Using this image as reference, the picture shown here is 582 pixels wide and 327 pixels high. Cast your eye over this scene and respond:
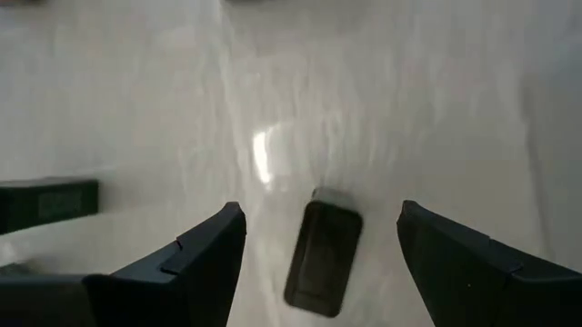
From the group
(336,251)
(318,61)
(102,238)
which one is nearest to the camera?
(336,251)

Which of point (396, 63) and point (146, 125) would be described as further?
point (146, 125)

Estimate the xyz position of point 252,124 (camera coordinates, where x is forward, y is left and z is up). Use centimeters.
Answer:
(23.6, 3.3, 3.3)

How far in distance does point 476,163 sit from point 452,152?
1.9cm

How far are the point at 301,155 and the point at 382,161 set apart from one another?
0.062 meters

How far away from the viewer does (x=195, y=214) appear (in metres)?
0.243

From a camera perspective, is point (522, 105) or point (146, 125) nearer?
point (522, 105)

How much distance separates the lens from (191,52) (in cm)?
24.2

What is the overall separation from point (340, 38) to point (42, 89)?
10.38 inches

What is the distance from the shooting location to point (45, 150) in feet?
0.852

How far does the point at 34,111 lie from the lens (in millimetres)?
260

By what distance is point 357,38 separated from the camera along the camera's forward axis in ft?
0.736

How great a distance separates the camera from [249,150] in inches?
9.30

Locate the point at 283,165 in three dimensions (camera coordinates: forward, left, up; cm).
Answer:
(23.3, 0.8, 0.1)

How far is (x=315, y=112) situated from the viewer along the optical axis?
0.752 ft

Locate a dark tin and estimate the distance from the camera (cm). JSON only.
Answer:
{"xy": [324, 254], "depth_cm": 20.1}

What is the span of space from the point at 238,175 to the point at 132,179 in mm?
94

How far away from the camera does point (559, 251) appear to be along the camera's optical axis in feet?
0.673
